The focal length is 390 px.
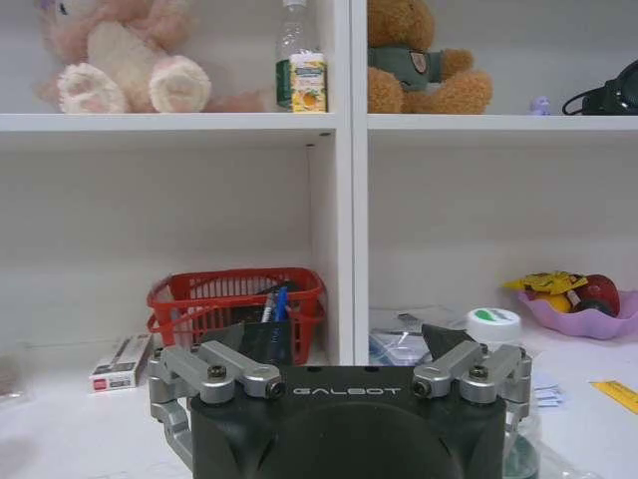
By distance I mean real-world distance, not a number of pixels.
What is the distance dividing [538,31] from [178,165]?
0.709 meters

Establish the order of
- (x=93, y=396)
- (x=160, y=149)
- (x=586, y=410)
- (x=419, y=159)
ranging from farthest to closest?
(x=419, y=159)
(x=160, y=149)
(x=93, y=396)
(x=586, y=410)

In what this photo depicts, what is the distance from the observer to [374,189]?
72.3 centimetres

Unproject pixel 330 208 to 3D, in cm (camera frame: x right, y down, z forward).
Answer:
(2.1, -4.7, 52.2)

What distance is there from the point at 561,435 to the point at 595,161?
2.006 feet

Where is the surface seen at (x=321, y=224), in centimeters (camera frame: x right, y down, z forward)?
(1.1, -2.9, 59.0)

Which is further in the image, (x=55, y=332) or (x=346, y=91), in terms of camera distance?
(x=55, y=332)

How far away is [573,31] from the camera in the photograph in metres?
0.738

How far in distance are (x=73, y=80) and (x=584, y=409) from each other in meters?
0.708

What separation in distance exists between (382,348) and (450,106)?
342mm

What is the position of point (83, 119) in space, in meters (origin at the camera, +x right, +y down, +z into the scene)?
(-0.246, -0.132, 0.412)

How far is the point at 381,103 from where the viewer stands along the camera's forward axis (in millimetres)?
491

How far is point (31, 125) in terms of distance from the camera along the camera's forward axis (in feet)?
1.329

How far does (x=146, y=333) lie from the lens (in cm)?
69.2

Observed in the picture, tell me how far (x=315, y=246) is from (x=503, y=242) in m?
0.396

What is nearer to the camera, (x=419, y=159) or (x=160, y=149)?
(x=160, y=149)

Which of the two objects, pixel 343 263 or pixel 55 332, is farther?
pixel 55 332

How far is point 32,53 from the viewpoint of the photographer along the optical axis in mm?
603

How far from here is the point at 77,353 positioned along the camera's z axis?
2.084 feet

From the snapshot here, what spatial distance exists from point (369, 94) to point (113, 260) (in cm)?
50.2

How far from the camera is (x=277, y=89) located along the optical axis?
54.7cm

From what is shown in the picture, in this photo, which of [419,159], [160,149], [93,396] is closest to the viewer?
[93,396]

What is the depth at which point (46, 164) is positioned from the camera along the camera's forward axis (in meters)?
0.629
